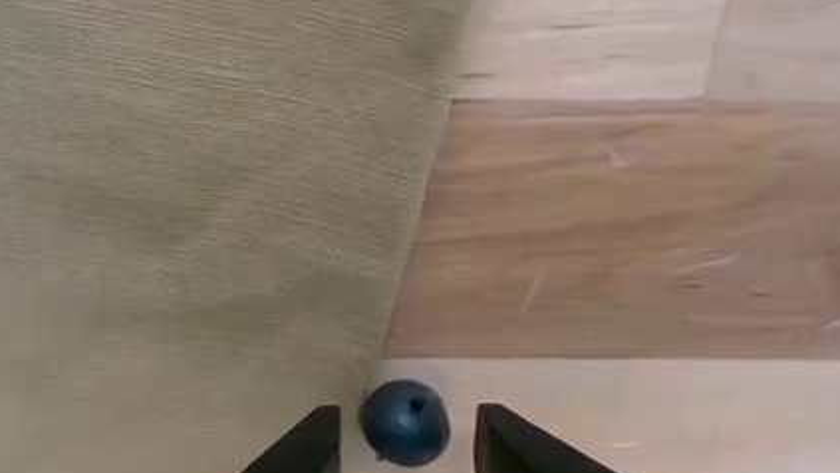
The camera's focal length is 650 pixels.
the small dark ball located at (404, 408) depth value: 11.2 centimeters
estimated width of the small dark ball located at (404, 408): 1.5 centimeters
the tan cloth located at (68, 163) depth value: 9.5 centimeters
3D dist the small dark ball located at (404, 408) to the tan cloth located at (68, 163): 6.6 centimeters
